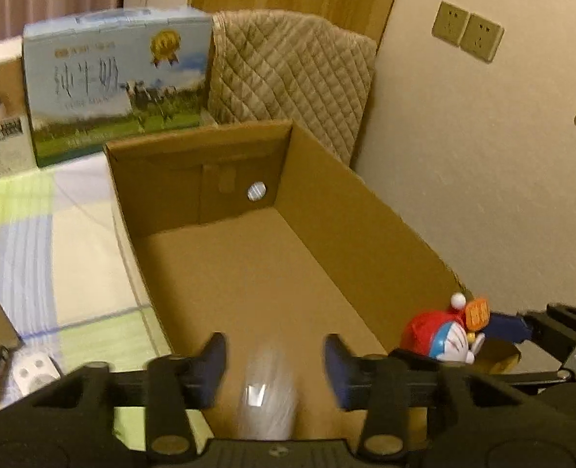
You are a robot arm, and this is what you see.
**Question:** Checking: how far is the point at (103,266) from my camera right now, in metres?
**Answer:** 0.359m

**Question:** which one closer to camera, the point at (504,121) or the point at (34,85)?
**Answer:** The point at (34,85)

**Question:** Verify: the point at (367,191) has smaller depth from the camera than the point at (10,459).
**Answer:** No

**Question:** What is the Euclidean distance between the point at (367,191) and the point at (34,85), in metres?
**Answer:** 0.435m

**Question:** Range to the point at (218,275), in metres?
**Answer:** 0.384m

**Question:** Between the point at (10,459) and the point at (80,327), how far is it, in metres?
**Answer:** 0.305m

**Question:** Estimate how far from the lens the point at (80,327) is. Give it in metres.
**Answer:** 0.302m

